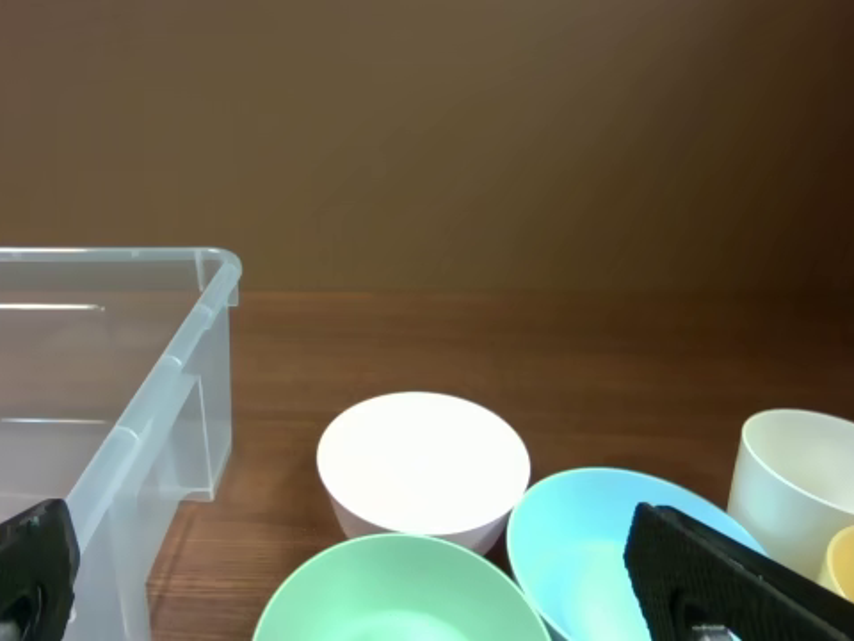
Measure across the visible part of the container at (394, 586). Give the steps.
Actual size: about 10.3 cm
Opposite edges: (280, 587), (516, 587)
Size in the image = 516 - 280 = 236 px
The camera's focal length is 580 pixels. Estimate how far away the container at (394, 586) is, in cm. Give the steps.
Distance from the camera = focal length * actual size / size in the image = 580 * 10.3 / 236 = 25.3 cm
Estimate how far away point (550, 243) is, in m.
0.617
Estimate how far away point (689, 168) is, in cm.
57.8
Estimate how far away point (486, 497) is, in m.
0.350
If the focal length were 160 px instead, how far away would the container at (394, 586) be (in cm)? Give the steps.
Distance from the camera = focal length * actual size / size in the image = 160 * 10.3 / 236 = 7.0 cm
